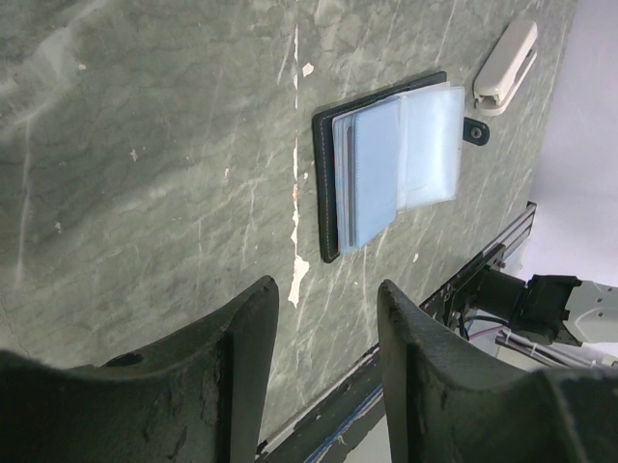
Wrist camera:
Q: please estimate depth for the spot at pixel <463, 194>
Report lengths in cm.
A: Maybe 46.7 cm.
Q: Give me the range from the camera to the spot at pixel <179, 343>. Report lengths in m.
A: Depth: 0.087 m.
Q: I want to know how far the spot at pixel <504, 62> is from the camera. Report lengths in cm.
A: Depth: 38.7 cm.
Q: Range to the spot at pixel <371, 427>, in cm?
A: The spot at pixel <371, 427> sits about 45.2 cm away.
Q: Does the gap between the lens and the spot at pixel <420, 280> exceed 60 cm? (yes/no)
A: no
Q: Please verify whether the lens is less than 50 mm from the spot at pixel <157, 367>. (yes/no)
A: no
